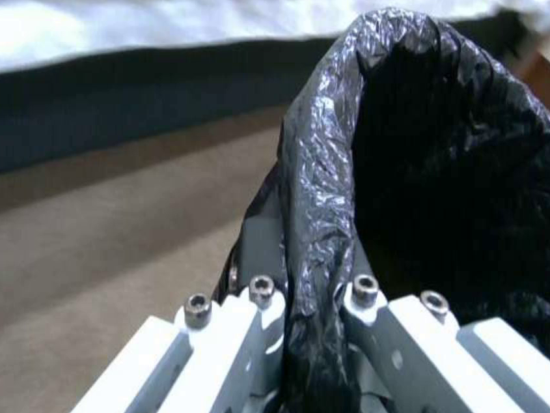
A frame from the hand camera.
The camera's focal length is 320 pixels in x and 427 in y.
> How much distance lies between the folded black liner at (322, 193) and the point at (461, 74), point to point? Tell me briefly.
About 12.5 cm, straight-line.
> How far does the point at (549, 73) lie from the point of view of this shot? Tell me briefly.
Depth: 106.0 cm.
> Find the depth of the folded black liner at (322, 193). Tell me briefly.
About 10.3 cm from the camera.
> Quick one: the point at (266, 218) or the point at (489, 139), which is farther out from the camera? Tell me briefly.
It's the point at (489, 139).
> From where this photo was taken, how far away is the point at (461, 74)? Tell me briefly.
17.8 cm or so.
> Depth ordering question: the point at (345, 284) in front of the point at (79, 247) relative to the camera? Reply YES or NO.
YES
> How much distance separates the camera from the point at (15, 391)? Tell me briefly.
It's about 37.1 cm away.
